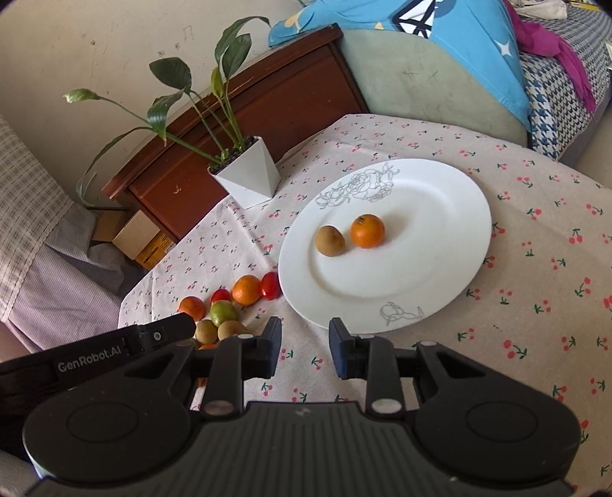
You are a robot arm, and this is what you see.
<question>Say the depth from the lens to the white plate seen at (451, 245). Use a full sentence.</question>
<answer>In this image, the depth of the white plate seen at (451, 245) is roughly 208mm.</answer>
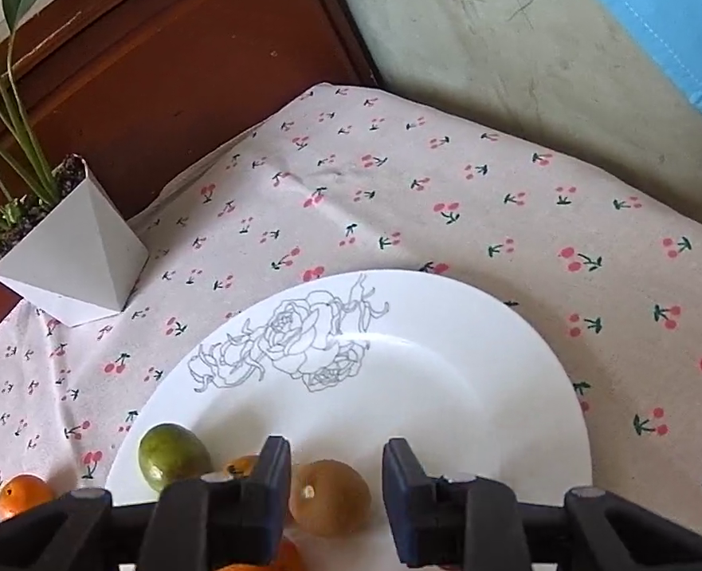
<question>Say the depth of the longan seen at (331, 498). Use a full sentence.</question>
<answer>In this image, the depth of the longan seen at (331, 498) is roughly 187mm.</answer>
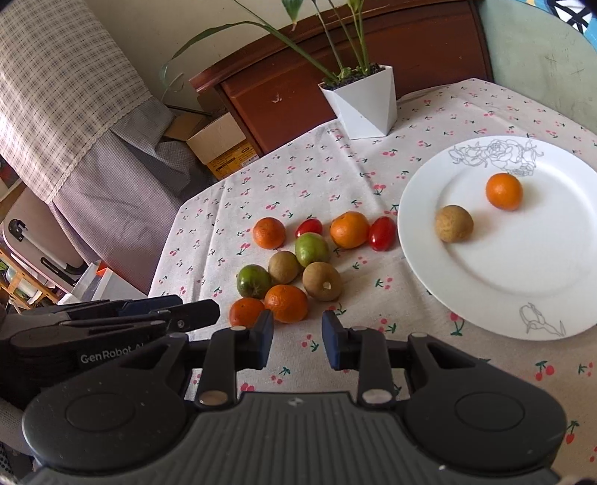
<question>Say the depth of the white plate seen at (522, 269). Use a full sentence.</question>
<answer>In this image, the depth of the white plate seen at (522, 269) is roughly 139mm.</answer>
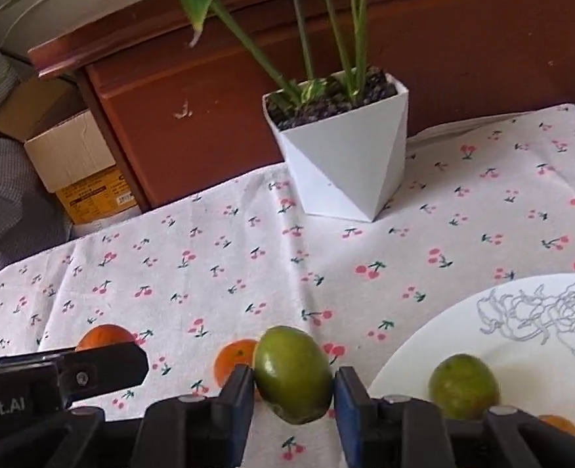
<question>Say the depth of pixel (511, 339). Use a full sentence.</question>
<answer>In this image, the depth of pixel (511, 339) is roughly 217mm.</answer>
